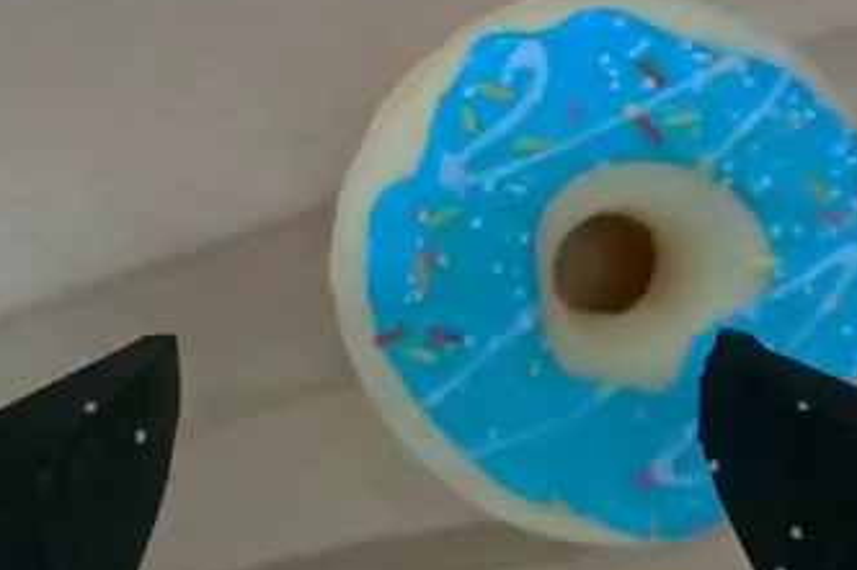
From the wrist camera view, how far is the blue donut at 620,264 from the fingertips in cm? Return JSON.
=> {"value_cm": 4.3}
